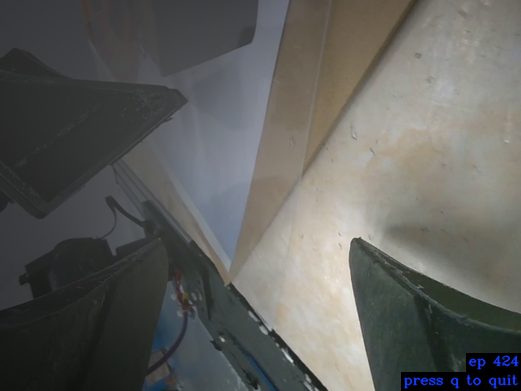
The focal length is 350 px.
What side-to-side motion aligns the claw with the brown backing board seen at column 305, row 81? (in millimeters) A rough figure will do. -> 20 right
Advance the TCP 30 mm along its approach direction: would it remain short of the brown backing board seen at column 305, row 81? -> yes
